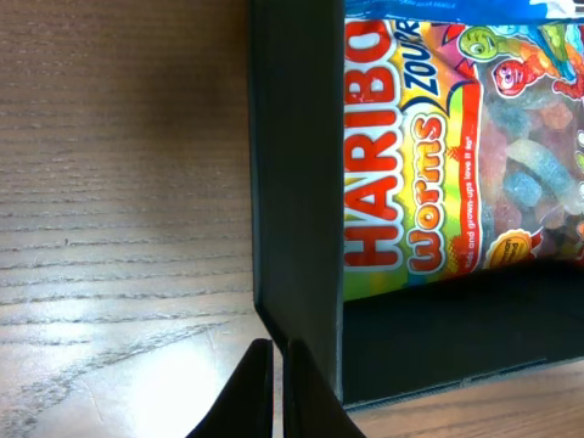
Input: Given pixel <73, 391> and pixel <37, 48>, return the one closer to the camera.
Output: pixel <37, 48>
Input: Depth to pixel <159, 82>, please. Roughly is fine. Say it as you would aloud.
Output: fifteen centimetres
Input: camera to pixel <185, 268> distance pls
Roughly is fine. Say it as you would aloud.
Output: seventeen centimetres
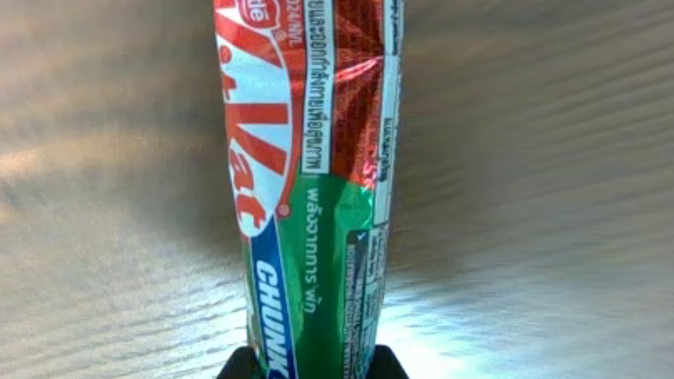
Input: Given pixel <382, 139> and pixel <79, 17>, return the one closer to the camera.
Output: pixel <382, 139>
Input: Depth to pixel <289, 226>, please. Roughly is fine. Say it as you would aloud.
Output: seven centimetres
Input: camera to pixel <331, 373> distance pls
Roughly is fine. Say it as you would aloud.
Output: eight centimetres
